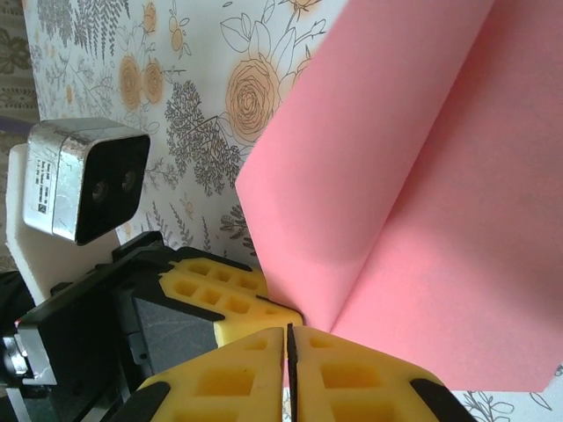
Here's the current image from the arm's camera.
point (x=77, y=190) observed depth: 11.9 cm
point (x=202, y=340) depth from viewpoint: 13.0 cm
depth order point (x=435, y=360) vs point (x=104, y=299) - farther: point (x=104, y=299)
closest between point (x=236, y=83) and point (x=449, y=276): point (x=449, y=276)
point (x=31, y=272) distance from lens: 13.3 cm
